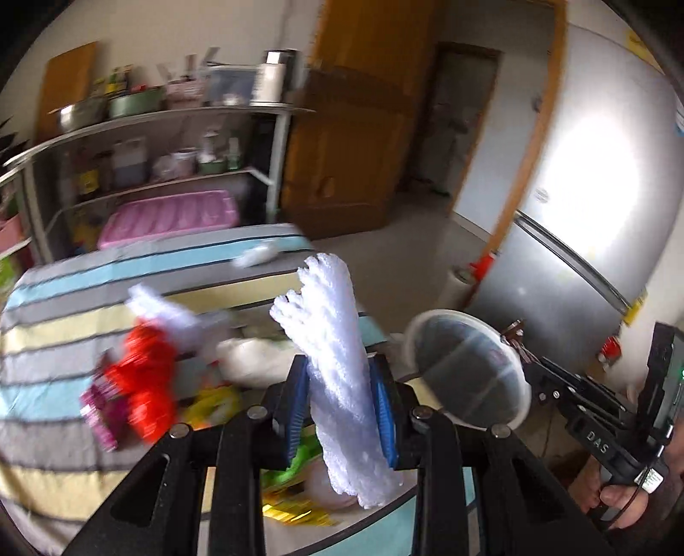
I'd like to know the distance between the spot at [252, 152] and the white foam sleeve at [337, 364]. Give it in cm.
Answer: 134.1 centimeters
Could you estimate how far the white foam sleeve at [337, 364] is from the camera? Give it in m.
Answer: 0.115 meters
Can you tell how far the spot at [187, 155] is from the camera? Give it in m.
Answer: 0.911 meters
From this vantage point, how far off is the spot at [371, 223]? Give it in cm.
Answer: 170.7 centimeters
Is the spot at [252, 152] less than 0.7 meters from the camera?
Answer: No
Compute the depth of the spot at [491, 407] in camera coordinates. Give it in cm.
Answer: 39.8 centimeters
